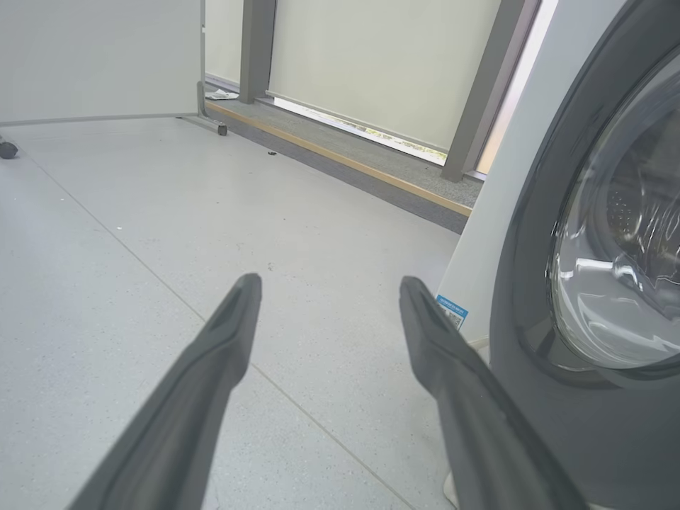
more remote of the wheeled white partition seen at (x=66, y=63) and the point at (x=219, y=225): The wheeled white partition seen at (x=66, y=63).
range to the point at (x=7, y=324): 25 inches.
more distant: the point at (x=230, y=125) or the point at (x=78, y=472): The point at (x=230, y=125).
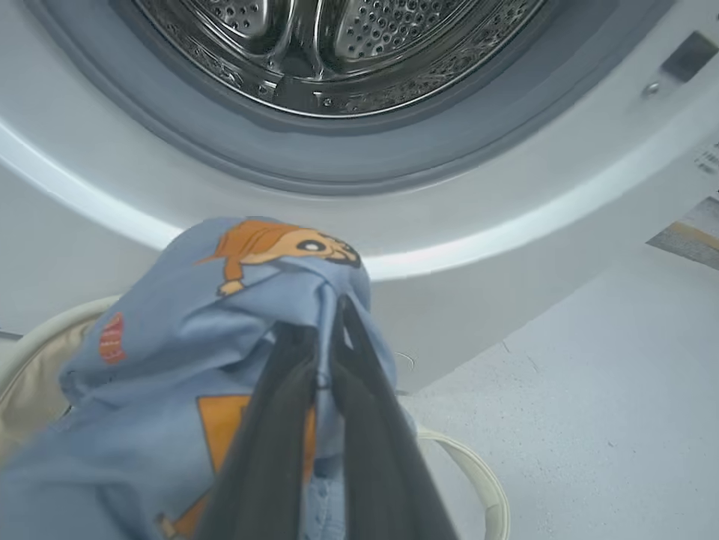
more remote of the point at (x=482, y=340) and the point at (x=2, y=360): The point at (x=482, y=340).
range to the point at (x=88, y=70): 7 inches.
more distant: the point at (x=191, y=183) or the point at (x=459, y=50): The point at (x=459, y=50).
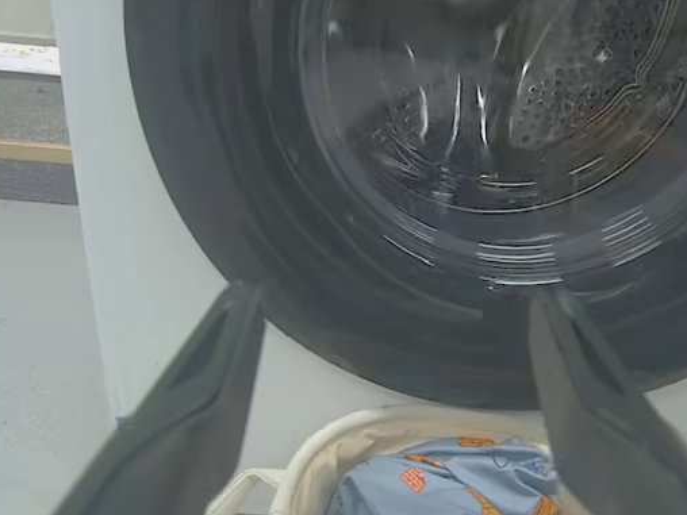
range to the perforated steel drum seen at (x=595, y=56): 17 inches.
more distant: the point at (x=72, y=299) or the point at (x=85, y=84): The point at (x=72, y=299).
